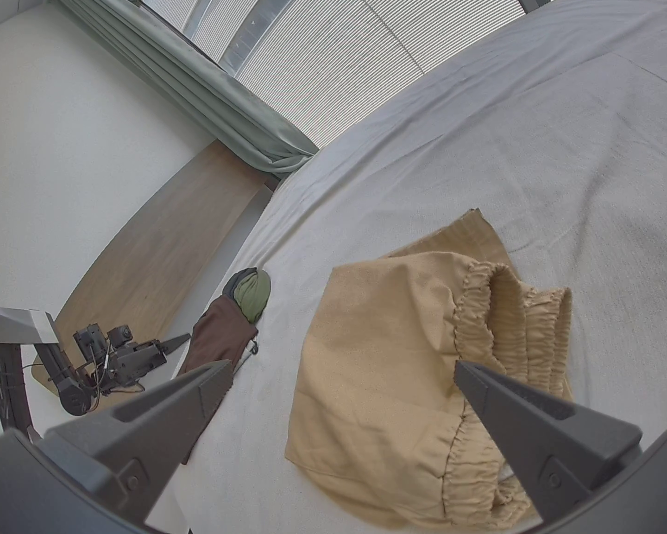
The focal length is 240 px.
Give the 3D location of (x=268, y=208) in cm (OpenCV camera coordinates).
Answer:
(-33.2, -29.3, 117.3)

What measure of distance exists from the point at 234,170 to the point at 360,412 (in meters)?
1.371

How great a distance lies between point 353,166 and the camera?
23.18 inches

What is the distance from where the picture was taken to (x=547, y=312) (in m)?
0.113

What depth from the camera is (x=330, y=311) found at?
0.269 meters

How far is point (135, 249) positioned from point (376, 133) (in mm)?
1027

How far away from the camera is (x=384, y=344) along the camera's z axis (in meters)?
0.202

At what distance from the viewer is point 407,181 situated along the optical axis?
0.381m

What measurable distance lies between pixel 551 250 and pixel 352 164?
580 mm

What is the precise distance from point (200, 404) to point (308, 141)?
1396 mm

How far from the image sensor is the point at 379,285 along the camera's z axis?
0.232 m

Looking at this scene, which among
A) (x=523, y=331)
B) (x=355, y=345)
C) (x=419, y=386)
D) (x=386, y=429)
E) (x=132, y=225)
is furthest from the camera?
(x=132, y=225)

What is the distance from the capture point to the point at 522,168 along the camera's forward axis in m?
0.212

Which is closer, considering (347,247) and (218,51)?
(347,247)

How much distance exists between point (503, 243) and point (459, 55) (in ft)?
3.006

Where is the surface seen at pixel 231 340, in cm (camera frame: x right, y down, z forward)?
(-21.2, 15.5, 47.4)

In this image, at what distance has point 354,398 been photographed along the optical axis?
0.601 ft

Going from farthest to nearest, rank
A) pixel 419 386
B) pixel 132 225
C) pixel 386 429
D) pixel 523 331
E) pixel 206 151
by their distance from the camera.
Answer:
pixel 206 151 → pixel 132 225 → pixel 419 386 → pixel 386 429 → pixel 523 331

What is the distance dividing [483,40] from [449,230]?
3.100 feet

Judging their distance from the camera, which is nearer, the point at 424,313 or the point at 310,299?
the point at 424,313

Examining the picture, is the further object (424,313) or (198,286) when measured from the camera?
(198,286)

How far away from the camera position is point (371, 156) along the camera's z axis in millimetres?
557

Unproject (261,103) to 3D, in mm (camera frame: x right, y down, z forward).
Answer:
(-394, -860, 1077)
